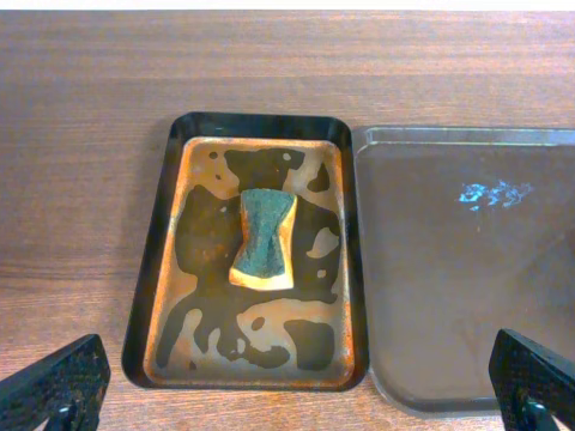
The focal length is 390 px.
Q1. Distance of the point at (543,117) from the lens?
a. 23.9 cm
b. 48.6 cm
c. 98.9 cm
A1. b. 48.6 cm

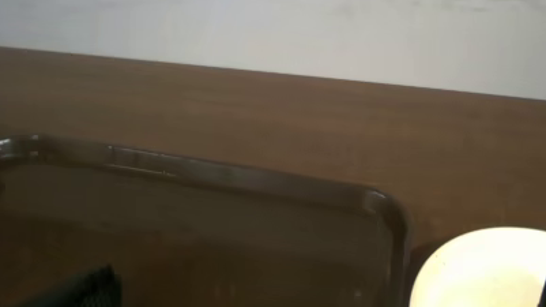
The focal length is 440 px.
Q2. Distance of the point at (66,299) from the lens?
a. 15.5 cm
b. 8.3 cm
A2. b. 8.3 cm

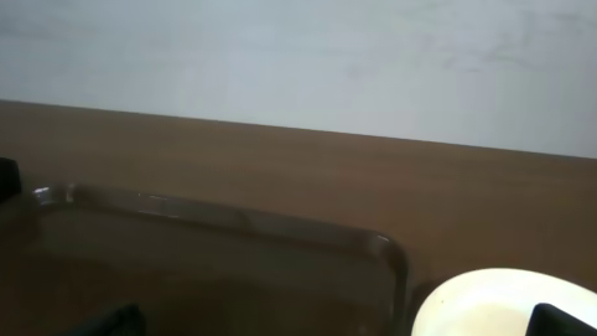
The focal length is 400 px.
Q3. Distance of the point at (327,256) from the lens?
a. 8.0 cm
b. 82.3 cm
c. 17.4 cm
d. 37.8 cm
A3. d. 37.8 cm

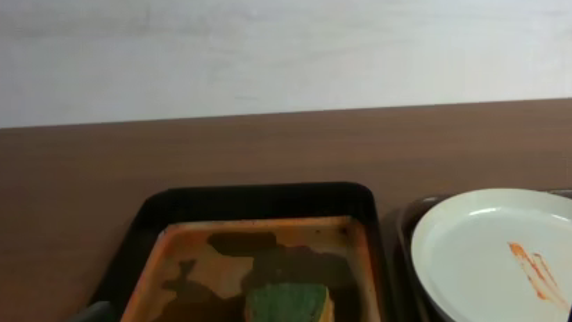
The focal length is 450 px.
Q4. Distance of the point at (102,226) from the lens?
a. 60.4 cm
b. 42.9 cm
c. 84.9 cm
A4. b. 42.9 cm

